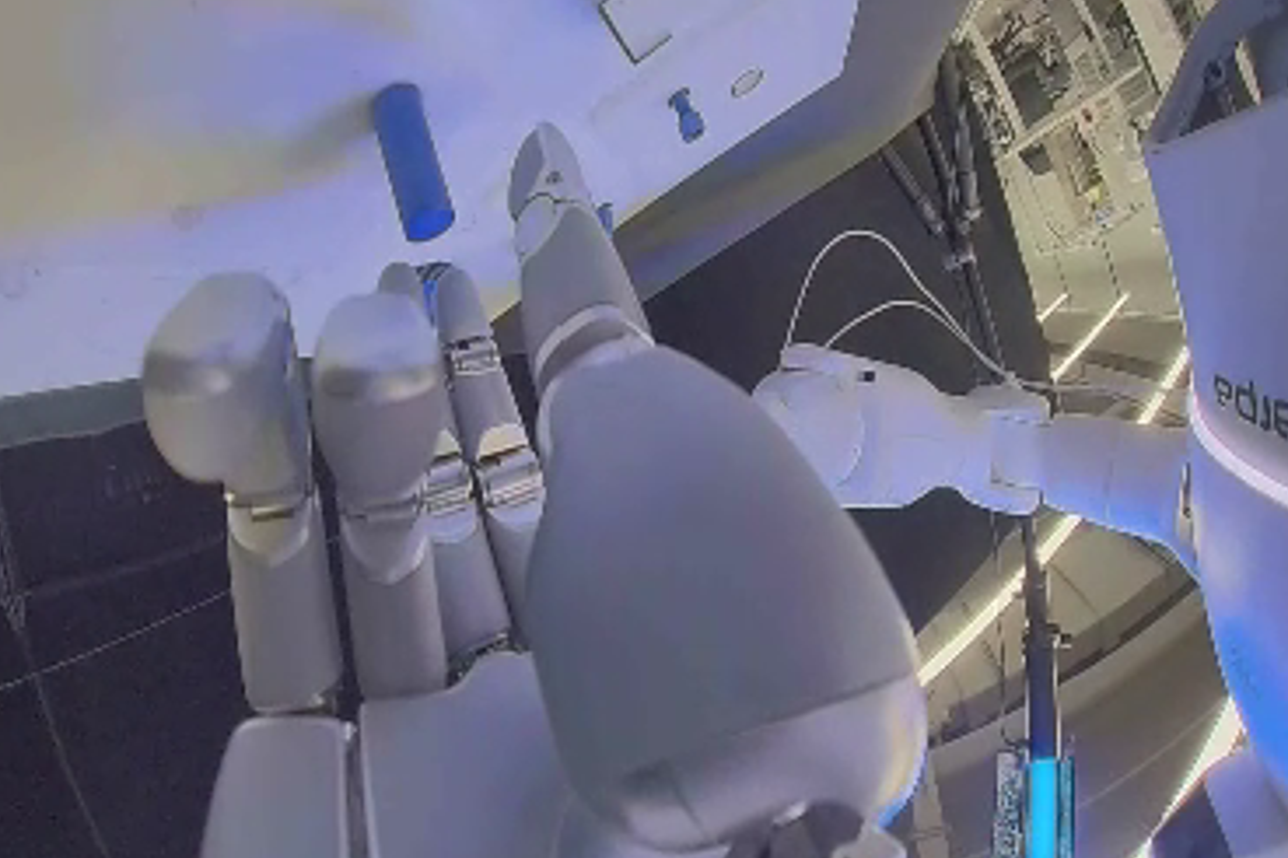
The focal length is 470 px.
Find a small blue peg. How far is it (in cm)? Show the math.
Pixel: (411, 159)
Endpoints: (389, 84), (433, 239)
Size in pixels = √((433 − 389)² + (239 − 84)²) = 161 px
Real size ≈ 4.8 cm
Depth = focal length × real size ÷ size in pixels = 470 × 4.8 ÷ 161 = 14.0 cm
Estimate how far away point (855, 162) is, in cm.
64.0
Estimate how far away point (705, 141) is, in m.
0.311
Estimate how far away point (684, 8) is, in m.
0.150
